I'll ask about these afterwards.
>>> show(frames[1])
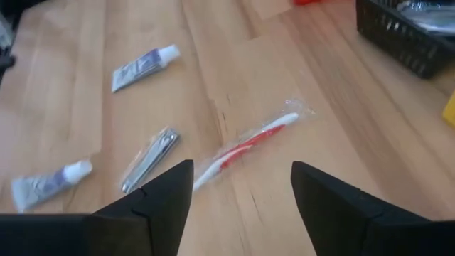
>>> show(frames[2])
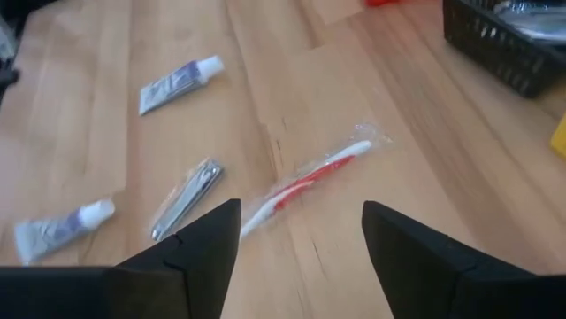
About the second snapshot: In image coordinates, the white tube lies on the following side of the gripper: left.
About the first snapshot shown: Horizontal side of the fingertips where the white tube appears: left
